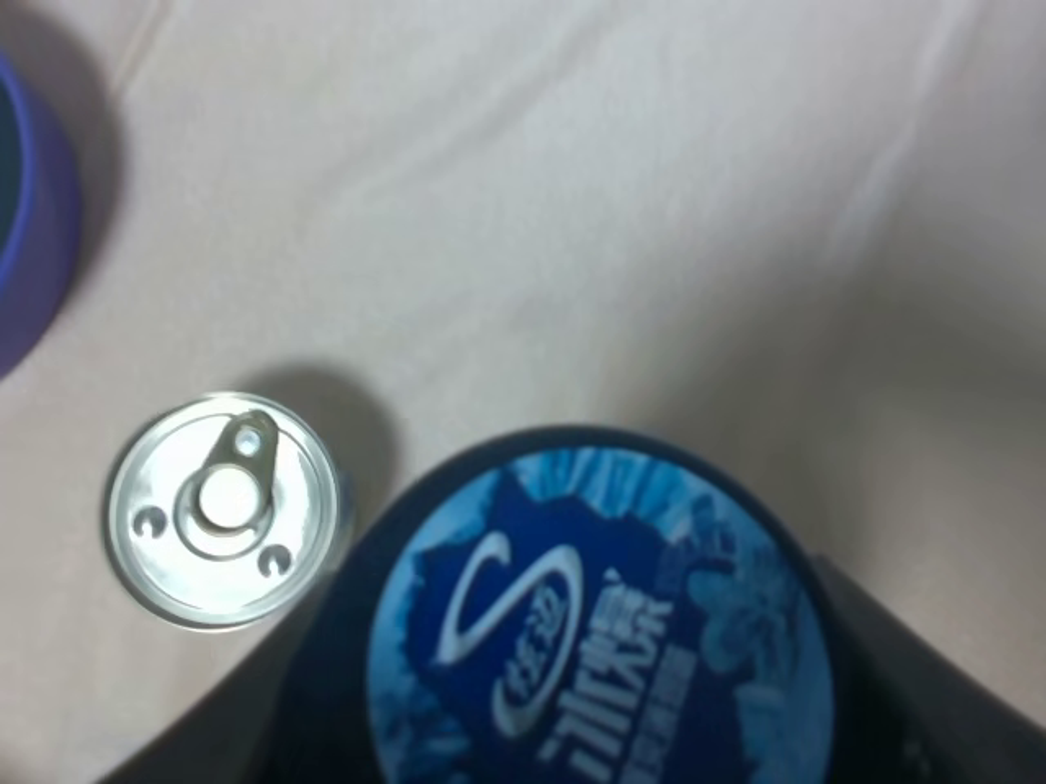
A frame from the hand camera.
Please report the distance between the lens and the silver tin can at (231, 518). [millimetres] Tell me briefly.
In camera coordinates, the silver tin can at (231, 518) has a depth of 280 millimetres.
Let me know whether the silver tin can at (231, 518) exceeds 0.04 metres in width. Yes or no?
yes
